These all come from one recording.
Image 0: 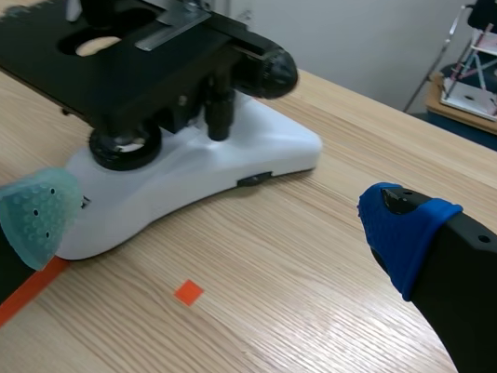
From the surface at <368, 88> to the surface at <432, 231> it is 150 cm.
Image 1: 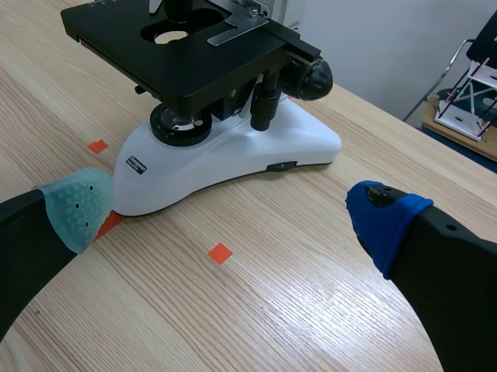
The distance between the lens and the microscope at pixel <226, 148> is 34 cm.
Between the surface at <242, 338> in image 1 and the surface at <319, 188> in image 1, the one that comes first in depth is the surface at <242, 338> in image 1.
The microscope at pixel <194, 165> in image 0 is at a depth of 35 cm.
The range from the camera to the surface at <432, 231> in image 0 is 9 cm.
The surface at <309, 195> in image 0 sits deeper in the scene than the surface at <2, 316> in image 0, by 11 cm.
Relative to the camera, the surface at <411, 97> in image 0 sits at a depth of 143 cm.
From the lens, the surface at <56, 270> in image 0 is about 33 cm away.
